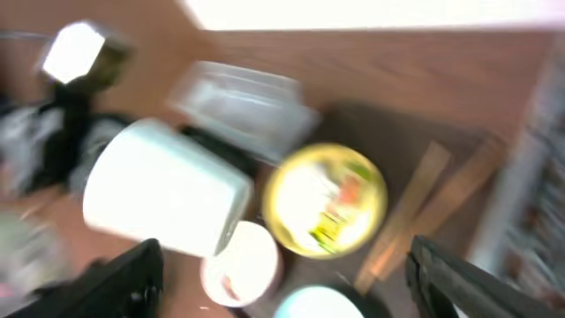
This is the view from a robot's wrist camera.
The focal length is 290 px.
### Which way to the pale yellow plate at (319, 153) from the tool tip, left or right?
right

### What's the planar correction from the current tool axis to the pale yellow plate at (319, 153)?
right by 2.5 inches and down by 5.0 inches

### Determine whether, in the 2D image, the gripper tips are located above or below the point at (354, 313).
above

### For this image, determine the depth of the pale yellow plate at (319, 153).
roughly 19.4 inches

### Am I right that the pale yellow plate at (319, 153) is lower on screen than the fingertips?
no

